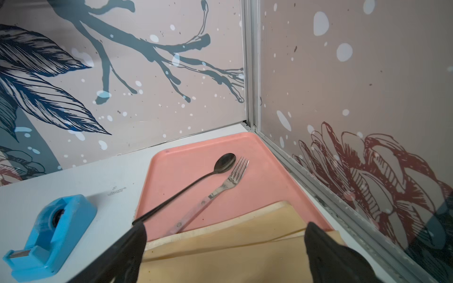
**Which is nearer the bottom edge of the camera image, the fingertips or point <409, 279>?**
point <409, 279>

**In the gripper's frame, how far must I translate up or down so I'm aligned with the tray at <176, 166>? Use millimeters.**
down by 126 mm

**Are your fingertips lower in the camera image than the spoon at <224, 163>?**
yes

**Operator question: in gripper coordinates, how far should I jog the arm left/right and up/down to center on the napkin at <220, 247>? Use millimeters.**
left by 6 mm, down by 121 mm

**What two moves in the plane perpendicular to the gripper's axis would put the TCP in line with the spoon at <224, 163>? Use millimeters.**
left by 3 mm, down by 106 mm

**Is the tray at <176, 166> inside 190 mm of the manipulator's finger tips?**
no

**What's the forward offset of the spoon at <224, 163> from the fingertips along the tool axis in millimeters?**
approx. 223 mm

